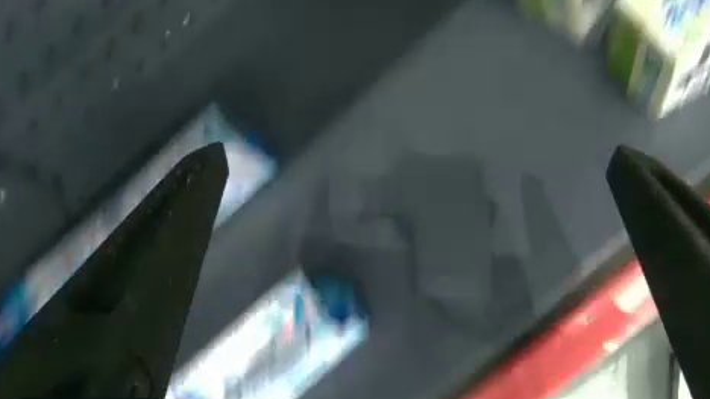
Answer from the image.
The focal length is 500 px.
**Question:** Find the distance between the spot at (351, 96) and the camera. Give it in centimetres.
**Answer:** 29.0 centimetres

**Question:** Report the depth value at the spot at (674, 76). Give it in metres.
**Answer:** 0.189 metres

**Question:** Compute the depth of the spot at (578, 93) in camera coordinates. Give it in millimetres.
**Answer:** 238 millimetres

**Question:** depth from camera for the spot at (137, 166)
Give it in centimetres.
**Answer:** 34.6 centimetres

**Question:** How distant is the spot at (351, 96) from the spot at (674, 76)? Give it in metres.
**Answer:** 0.164 metres

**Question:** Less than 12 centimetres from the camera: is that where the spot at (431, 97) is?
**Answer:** No

